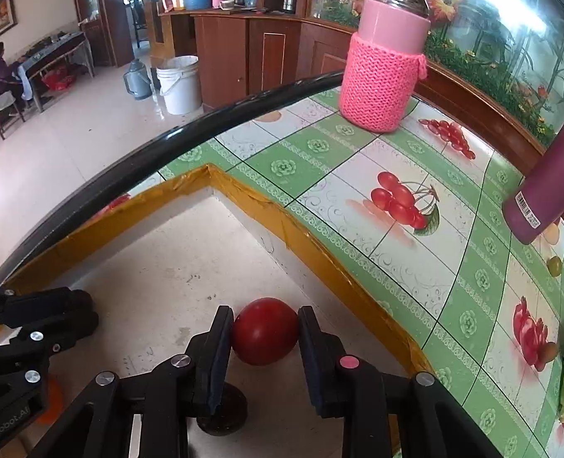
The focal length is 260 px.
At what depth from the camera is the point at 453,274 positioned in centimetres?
16.7

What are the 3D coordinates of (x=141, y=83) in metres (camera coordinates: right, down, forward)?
(-1.118, -1.234, 1.618)

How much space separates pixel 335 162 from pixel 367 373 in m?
0.186

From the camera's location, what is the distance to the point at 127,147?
134.2cm

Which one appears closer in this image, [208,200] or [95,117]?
[208,200]

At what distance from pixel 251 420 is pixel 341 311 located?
74 mm

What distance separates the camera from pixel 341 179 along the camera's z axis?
0.207 metres

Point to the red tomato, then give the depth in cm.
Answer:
[266, 330], 9.7 cm

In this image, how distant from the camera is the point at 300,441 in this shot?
0.097m

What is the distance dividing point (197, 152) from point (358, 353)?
19.6cm

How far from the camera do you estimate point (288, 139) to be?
0.232 m

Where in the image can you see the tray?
(307, 236)

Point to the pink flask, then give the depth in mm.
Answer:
(384, 74), 198 mm

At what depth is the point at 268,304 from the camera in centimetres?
10.5

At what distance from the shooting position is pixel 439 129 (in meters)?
0.295

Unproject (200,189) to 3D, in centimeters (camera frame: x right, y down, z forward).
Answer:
(-5.5, -2.8, 16.8)

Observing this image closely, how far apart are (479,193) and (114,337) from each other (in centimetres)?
36.6

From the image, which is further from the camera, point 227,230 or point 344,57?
point 344,57

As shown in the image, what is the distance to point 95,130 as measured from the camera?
4.813 feet

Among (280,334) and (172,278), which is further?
(172,278)
